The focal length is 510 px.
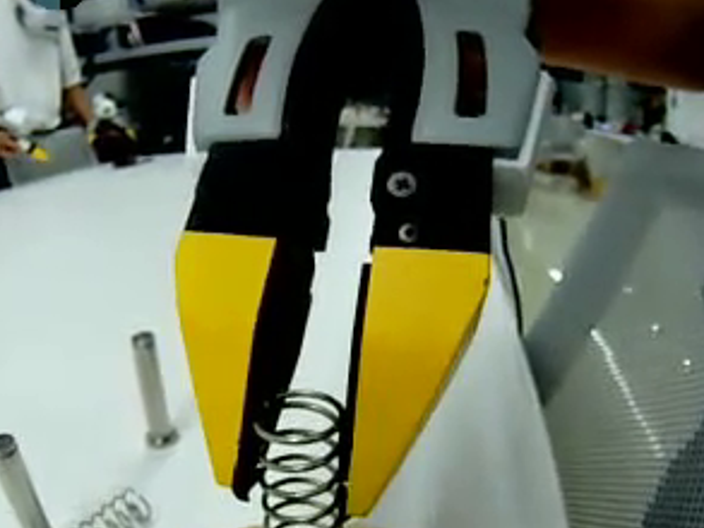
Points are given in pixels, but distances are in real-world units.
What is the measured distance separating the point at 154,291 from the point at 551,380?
13.12 inches

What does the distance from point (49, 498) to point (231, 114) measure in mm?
191

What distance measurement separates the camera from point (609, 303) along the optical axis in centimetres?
29.7

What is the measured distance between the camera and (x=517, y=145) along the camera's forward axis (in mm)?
92

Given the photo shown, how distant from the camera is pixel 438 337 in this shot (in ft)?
0.266

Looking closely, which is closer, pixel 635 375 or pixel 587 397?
pixel 635 375

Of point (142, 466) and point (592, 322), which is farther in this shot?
point (592, 322)

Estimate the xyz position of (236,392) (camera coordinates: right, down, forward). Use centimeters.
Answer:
(-2.0, 2.2, 8.5)

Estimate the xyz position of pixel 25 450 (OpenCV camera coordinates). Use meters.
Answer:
(-0.167, 0.096, 0.210)

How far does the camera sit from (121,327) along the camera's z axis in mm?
357

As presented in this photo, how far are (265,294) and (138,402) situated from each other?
0.709 feet

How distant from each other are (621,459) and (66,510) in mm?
275

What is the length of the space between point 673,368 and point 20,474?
12.04 inches

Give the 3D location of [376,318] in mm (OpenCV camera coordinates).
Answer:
(4, 9, 83)

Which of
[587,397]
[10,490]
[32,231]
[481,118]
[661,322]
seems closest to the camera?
[481,118]

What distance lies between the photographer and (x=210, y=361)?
0.286 ft

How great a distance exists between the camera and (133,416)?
25.0 centimetres

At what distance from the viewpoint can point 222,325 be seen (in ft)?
0.288

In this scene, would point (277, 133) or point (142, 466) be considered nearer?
point (277, 133)

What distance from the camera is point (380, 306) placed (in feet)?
0.275

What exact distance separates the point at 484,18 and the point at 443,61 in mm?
17

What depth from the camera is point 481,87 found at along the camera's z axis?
100 millimetres

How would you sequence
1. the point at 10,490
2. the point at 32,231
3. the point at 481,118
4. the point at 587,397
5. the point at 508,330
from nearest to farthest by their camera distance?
1. the point at 481,118
2. the point at 10,490
3. the point at 587,397
4. the point at 508,330
5. the point at 32,231
